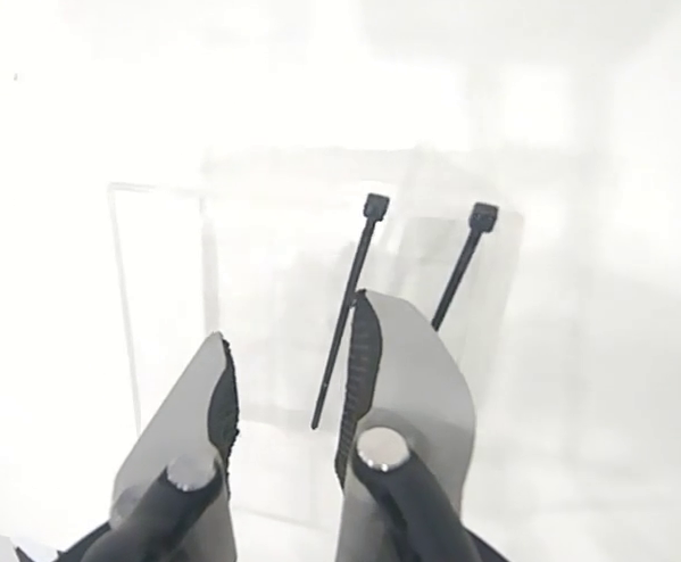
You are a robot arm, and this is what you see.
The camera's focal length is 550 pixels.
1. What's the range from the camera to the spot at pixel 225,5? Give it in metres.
0.143 metres.
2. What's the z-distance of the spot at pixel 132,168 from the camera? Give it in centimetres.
16.2 centimetres.
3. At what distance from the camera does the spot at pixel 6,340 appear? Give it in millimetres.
196 millimetres.
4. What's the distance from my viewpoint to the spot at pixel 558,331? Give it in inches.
5.9 inches.
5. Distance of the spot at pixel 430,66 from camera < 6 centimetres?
No.
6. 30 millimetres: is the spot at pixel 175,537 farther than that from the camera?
Yes.
